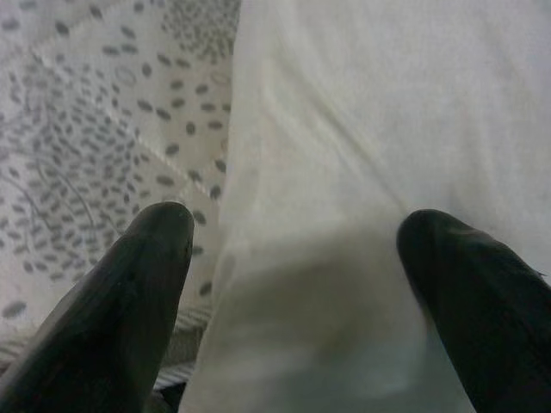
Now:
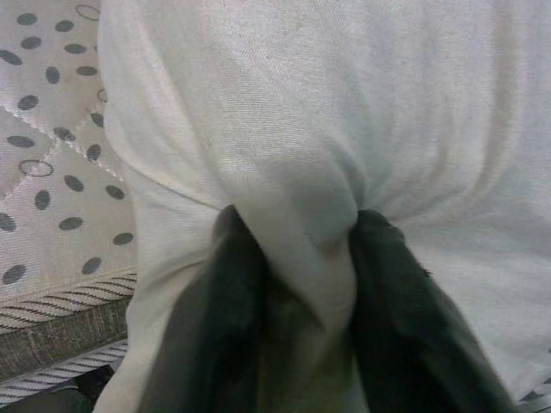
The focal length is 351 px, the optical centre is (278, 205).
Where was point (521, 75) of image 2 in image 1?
out of view
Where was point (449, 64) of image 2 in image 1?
out of view
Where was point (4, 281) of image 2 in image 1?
hidden
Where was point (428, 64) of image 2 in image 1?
out of view
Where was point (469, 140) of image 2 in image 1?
out of view
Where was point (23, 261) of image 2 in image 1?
hidden
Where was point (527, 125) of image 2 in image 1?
out of view
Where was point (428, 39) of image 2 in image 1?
out of view
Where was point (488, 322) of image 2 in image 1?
out of view
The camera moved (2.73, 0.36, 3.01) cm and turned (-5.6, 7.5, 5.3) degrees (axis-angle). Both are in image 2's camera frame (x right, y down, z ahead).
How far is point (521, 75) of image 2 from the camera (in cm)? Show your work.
Match in image 1: out of view, so can't triangulate
Depth: about 8.7 cm
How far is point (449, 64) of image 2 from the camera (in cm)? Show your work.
Match in image 1: out of view, so can't triangulate
Depth: about 8.4 cm
